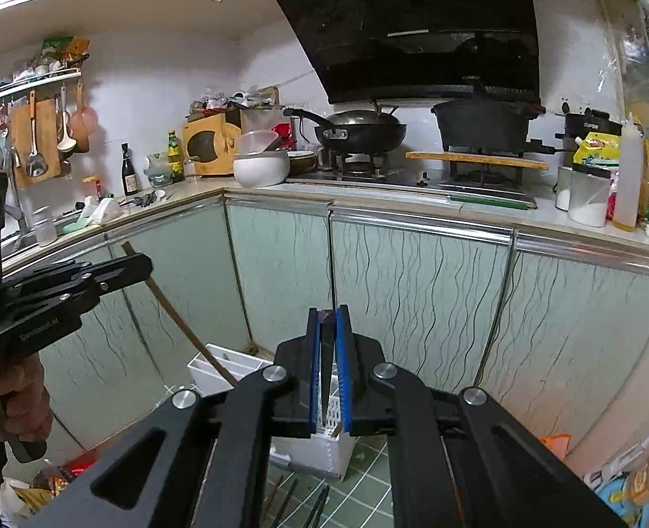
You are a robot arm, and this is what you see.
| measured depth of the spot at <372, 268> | 0.715 m. |
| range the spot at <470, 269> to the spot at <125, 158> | 1.407 m. |
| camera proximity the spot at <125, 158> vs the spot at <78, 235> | The spot at <78, 235>. |
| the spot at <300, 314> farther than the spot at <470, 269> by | 0.389 m. |
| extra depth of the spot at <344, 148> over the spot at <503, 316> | 0.332 m. |
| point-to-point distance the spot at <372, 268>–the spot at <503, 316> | 0.340 m. |
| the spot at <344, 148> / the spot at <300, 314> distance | 0.554 m. |
